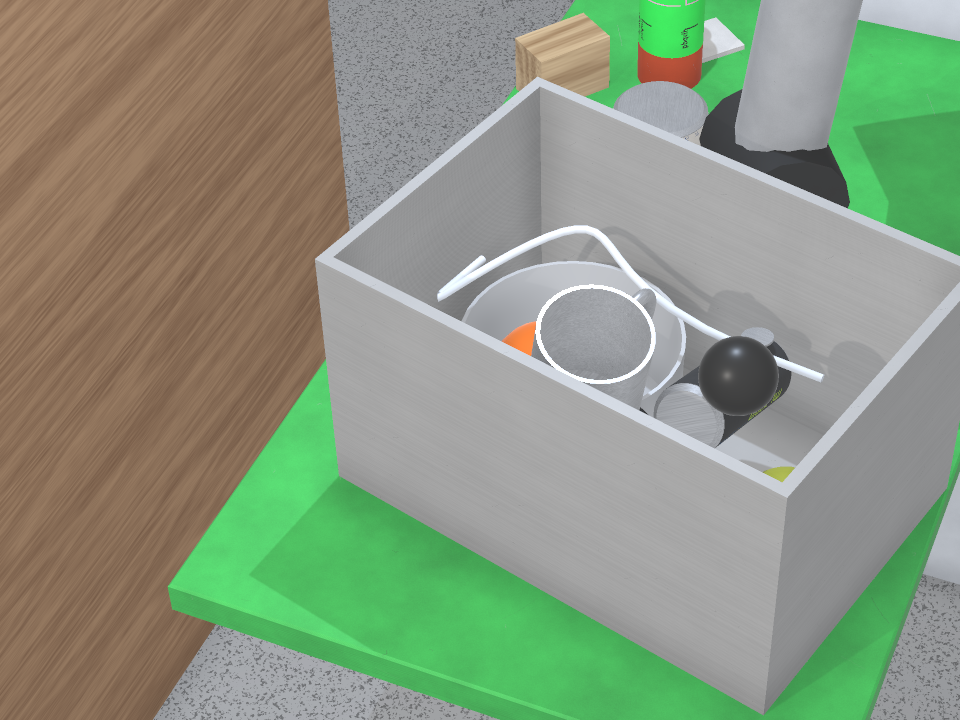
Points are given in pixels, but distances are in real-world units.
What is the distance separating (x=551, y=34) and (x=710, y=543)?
705 mm

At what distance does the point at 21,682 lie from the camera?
204.0 cm

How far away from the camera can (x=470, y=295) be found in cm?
161.8

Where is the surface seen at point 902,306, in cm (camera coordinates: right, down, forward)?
(29.9, -3.8, 146.5)

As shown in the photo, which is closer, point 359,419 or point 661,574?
point 661,574

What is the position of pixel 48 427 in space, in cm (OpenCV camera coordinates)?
(-40.8, 6.4, 195.8)

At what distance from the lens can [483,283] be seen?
64.05 inches

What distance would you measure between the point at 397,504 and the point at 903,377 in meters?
0.407

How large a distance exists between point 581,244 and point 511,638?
346 mm

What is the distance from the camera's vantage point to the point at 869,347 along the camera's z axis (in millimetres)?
1510

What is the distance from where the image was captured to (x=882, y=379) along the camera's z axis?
1.332 metres

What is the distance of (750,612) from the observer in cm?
135.4

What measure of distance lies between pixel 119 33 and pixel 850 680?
0.907 m

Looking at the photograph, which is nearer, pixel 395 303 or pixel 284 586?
pixel 395 303

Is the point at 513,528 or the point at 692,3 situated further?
the point at 692,3

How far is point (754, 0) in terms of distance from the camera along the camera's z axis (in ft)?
6.659

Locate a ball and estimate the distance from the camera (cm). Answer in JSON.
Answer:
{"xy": [738, 376], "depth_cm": 137.1}

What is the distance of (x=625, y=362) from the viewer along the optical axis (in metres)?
1.462
